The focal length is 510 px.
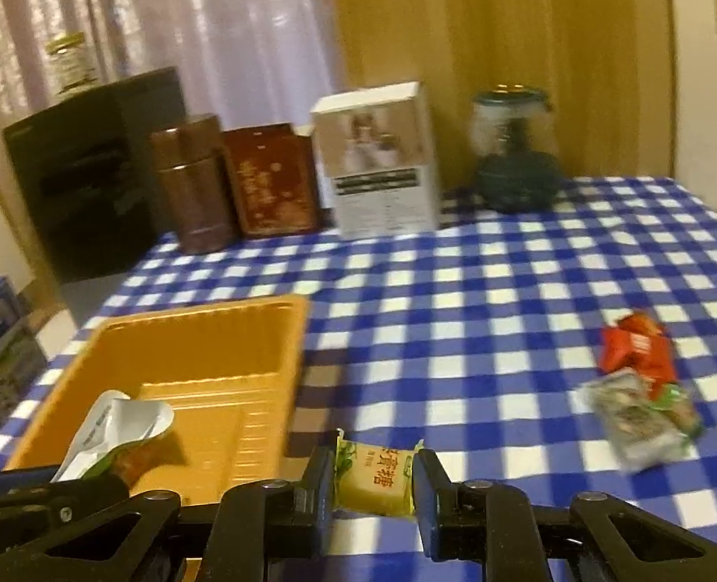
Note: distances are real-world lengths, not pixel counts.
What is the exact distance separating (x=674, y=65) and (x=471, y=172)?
15.08 inches

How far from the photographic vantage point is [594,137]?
73.3 centimetres

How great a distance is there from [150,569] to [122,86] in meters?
0.989

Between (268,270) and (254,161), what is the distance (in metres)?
0.163

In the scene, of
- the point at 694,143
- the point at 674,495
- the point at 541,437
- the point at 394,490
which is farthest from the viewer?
the point at 694,143

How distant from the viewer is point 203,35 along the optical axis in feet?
4.878

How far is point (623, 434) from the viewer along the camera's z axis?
0.299 meters

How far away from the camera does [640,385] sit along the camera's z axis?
33.3 centimetres

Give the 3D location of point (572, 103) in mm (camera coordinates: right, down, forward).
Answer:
(320, -290, 711)

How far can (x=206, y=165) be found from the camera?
0.712 meters

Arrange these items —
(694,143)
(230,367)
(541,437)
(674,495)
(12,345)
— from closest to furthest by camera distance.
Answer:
(674,495) < (541,437) < (230,367) < (694,143) < (12,345)

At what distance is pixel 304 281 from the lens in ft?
2.035

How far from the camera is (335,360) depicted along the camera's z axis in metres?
0.470

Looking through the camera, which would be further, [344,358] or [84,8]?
[84,8]

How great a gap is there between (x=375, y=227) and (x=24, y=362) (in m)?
0.781

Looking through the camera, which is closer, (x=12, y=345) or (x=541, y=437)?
(x=541, y=437)

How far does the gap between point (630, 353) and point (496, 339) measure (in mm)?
126

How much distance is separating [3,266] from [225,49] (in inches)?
38.05

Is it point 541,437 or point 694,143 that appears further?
point 694,143

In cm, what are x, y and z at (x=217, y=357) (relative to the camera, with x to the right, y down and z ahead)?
(-13.1, 6.0, 46.8)

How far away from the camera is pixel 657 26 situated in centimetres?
62.8

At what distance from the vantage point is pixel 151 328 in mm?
465

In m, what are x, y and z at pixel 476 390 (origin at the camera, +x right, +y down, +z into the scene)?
(0.092, 0.077, 0.398)
